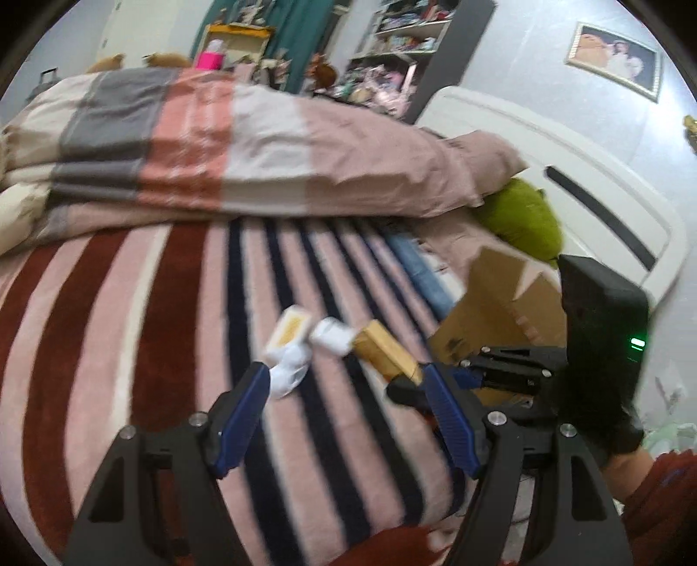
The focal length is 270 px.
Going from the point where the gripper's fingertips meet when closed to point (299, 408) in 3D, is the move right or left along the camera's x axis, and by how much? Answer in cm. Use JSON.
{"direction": "left", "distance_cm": 4.8}

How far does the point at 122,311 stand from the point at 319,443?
0.271 m

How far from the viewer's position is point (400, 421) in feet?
0.916

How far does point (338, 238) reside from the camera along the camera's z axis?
0.548 m

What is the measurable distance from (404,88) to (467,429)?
2004mm

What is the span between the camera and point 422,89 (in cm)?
116.1

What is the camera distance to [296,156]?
0.451 m

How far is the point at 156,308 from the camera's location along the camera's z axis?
262 millimetres

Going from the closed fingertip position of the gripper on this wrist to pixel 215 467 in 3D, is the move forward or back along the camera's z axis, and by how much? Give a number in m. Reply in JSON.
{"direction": "back", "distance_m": 0.073}

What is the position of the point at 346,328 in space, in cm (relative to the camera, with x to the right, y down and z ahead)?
(-0.2, 4.5, 34.6)

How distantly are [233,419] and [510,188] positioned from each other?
880 millimetres

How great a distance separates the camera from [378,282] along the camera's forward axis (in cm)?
47.4

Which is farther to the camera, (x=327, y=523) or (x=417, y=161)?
(x=417, y=161)

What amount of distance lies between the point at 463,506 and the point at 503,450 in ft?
0.881

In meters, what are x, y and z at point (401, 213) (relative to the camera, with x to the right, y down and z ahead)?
(0.127, -0.191, 0.602)

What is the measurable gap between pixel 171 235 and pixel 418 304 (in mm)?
445

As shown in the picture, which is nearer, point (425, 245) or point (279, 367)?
point (279, 367)

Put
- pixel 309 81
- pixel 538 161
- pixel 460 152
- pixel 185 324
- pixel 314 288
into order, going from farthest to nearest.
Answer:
pixel 309 81 > pixel 538 161 > pixel 460 152 > pixel 314 288 > pixel 185 324

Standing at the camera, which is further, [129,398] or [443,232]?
[443,232]

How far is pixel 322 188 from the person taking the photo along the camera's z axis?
488 mm

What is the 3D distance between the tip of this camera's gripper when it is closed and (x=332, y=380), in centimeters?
17.7

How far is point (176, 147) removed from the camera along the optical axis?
334 millimetres

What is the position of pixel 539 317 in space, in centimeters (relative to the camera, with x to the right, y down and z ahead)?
(30.6, 3.7, 34.5)

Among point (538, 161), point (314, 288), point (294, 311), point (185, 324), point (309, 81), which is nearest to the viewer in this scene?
point (185, 324)

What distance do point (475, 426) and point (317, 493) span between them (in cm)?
19.4

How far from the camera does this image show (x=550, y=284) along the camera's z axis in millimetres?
335

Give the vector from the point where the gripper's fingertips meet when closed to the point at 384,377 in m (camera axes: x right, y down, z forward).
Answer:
(0.029, 0.030, 0.069)
